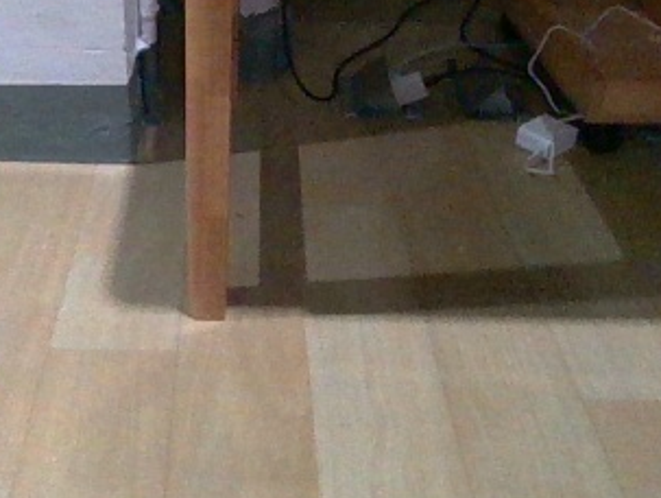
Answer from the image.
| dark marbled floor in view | False. |
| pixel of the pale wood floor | [208, 492] |
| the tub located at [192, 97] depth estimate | No tub in this image. |
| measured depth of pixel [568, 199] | 107.2 cm. |
